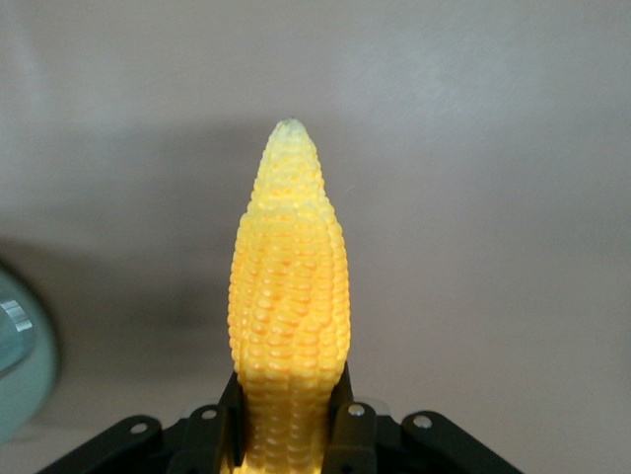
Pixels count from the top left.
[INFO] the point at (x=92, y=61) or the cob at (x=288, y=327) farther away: point at (x=92, y=61)
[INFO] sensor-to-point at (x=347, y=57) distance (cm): 33.5
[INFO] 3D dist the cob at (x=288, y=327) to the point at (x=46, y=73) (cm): 38.0
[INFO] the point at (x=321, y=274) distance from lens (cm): 12.2
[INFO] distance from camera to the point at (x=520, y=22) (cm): 32.1
